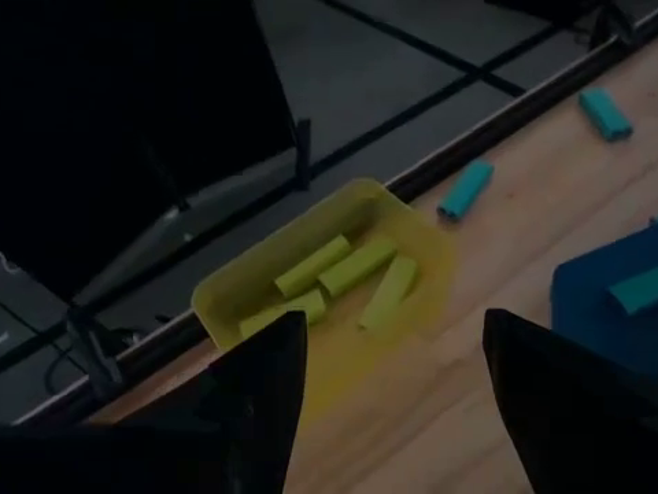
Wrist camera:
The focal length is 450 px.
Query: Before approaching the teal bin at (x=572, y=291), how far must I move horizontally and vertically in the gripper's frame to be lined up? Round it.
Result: right: 0.14 metres / down: 0.08 metres
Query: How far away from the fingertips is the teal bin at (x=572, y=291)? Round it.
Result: 0.25 metres
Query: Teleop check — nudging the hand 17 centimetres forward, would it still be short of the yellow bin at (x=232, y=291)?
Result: yep
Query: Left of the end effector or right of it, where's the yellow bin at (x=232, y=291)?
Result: left
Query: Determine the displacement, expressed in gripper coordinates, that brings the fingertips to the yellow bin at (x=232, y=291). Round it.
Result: left: 0.11 metres / down: 0.10 metres / forward: 0.24 metres
